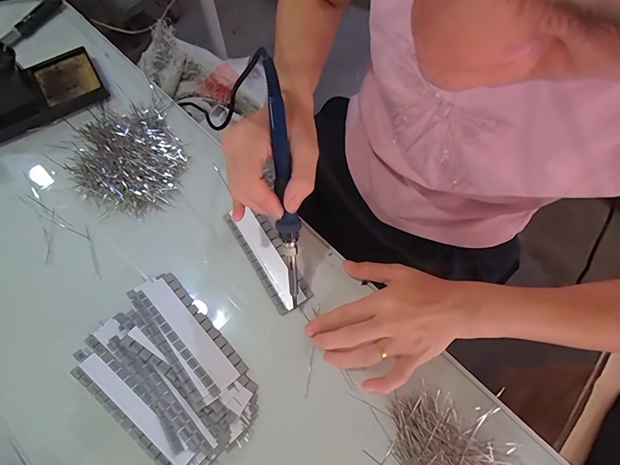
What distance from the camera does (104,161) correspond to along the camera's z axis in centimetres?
40.4

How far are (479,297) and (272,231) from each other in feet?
0.707

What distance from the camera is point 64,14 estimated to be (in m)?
0.496

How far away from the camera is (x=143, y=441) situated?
0.295 meters

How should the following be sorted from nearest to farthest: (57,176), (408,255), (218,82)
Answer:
1. (57,176)
2. (408,255)
3. (218,82)

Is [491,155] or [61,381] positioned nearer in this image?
[491,155]

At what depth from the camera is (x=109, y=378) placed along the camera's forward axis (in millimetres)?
314

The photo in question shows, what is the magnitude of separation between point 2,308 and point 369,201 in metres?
0.413

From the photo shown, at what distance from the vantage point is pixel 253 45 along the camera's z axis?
1.719m

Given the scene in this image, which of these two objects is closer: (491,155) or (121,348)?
(491,155)

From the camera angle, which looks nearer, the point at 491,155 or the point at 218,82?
the point at 491,155

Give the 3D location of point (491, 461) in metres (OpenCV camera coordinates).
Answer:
(0.160, 0.201, 0.313)

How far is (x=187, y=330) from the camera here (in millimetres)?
343

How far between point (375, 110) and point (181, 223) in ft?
0.851

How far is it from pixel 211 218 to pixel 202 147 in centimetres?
9.4

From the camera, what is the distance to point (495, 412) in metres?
0.327

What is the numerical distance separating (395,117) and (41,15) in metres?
0.495

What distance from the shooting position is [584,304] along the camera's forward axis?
33.1 centimetres

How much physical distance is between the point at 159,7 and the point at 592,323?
1859 mm

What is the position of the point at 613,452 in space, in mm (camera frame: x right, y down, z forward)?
(479, 346, 560)

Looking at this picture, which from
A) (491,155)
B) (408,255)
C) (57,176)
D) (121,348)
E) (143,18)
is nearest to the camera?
(491,155)

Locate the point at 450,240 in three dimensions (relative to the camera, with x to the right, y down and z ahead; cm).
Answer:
(17.7, 1.1, 44.9)

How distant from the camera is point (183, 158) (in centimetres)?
41.7
